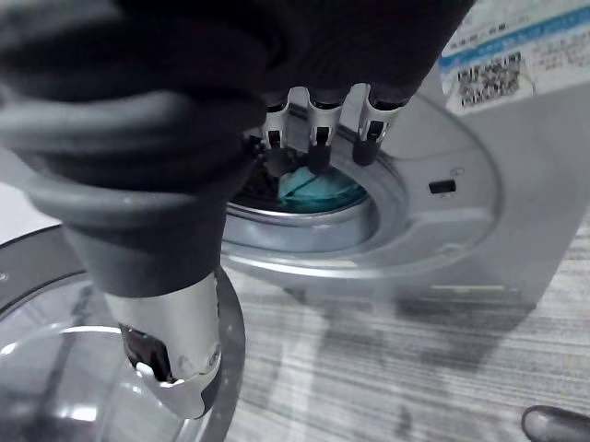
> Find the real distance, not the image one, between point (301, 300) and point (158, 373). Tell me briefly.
Around 68.6 centimeters.
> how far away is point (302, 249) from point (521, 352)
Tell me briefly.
About 39.9 centimeters apart.
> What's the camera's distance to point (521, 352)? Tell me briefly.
Its depth is about 45.2 centimeters.
